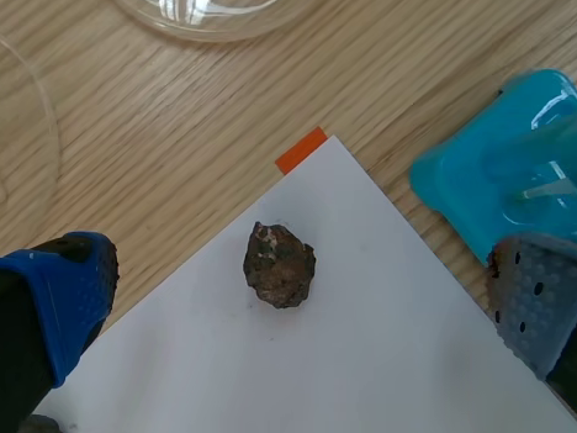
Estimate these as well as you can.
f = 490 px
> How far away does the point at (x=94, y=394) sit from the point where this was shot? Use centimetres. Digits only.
15.0
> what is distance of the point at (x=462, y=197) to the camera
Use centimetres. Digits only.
15.4
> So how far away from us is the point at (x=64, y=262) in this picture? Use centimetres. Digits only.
9.0
